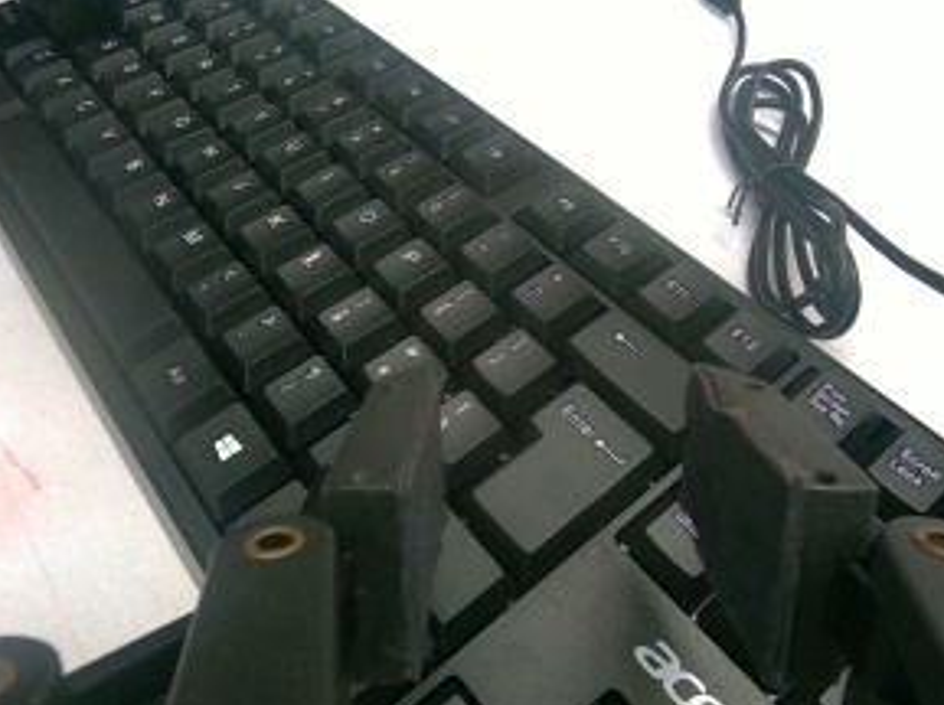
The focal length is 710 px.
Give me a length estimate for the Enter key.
About 3.4 centimetres
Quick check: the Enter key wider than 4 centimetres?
No
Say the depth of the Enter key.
About 13.9 centimetres
